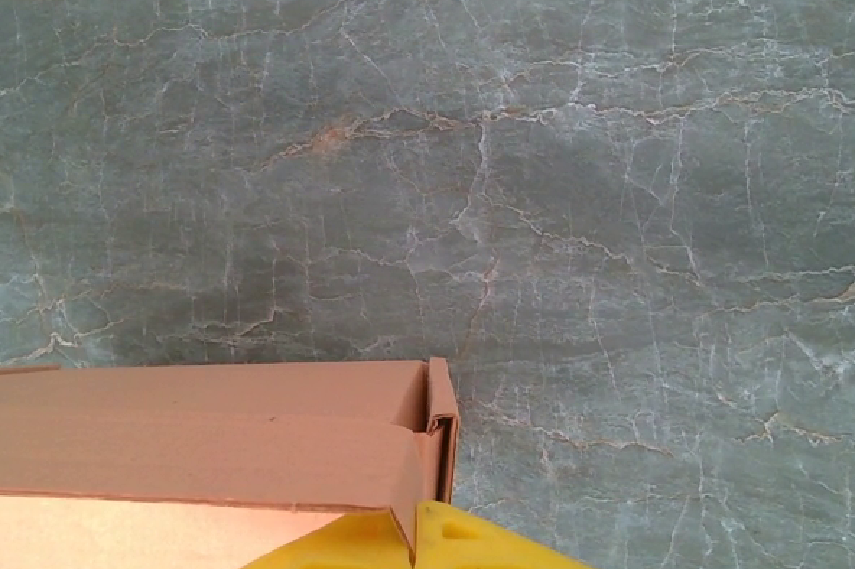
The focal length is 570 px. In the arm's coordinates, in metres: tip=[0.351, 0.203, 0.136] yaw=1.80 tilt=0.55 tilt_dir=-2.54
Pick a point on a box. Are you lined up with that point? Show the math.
Box: pixel (166, 438)
Where the gripper would land: (489, 429)
Gap right in the picture ≈ -0.044 m
Gap up in the picture ≈ 0.013 m
Picture right, in the arm's axes = (cos(yaw), sin(yaw)) = (cos(1.80), sin(1.80)) = (-0.227, 0.974)
Picture up, in the arm's axes = (-sin(yaw), cos(yaw)) = (-0.974, -0.227)
Move = gap right · picture right + gap up · picture up = -0.044 · (-0.227, 0.974) + 0.013 · (-0.974, -0.227) = (-0.003, -0.046) m
Goal = tip + move = (0.351, 0.203) + (-0.003, -0.046) = (0.348, 0.157) m
Distance to move = √((-0.003)² + (-0.046)²) = 0.046 m
Lined up (within 0.02 m)? 0.046 ≥ 0.02, so no
